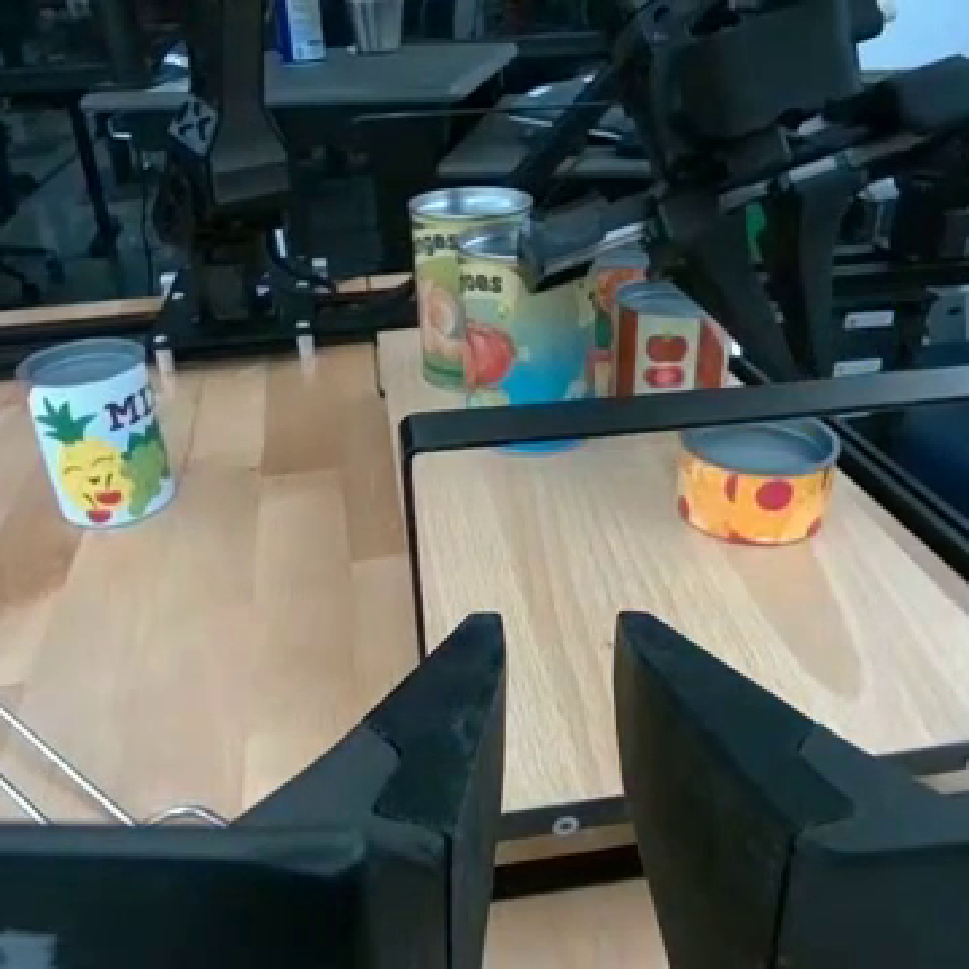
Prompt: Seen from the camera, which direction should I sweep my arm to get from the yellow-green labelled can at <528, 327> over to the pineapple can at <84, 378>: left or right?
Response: left

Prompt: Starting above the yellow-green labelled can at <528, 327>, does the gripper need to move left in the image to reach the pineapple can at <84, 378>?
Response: yes

